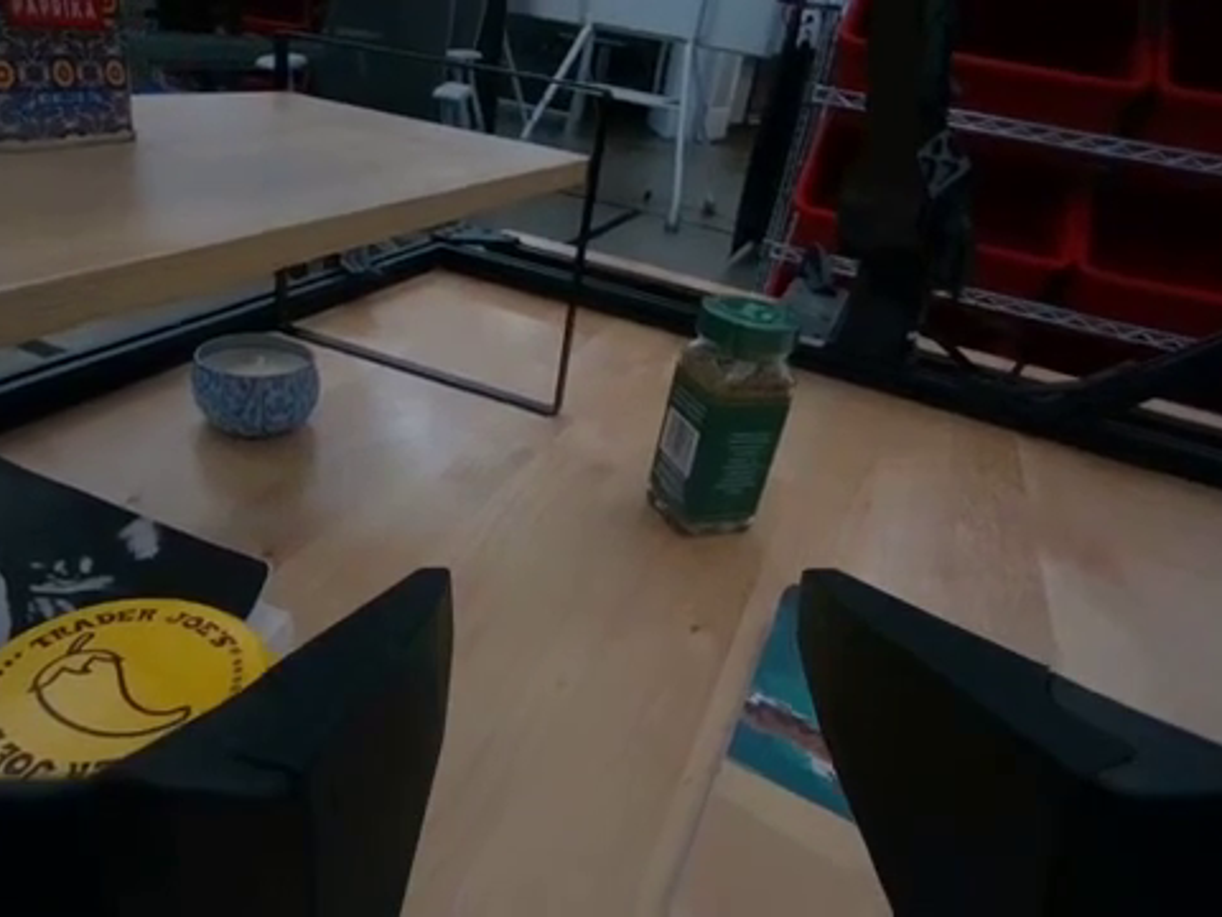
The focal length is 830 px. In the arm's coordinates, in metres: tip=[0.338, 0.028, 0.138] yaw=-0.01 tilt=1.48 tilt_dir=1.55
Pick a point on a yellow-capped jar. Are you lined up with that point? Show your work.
Yellow-capped jar: pixel (82, 694)
Where the gripper would land, going straight down: below the picture
Offset right in the picture ≈ -0.075 m
Offset up in the picture ≈ 0.003 m
Picture right, in the arm's axes = (cos(yaw), sin(yaw)) = (cos(-0.01), sin(-0.01)) = (1.000, -0.010)
Picture up, in the arm's axes = (-sin(yaw), cos(yaw)) = (0.010, 1.000)
Move = offset right × picture right + offset up × picture up = -0.075 × (1.000, -0.010) + 0.003 × (0.010, 1.000) = (-0.075, 0.004) m
Goal = tip + move = (0.338, 0.028) + (-0.075, 0.004) = (0.263, 0.032) m
Distance to move = √((-0.075)² + 0.004²) = 0.075 m
Lined up (within 0.02 m)? 0.075 ≥ 0.02, so no
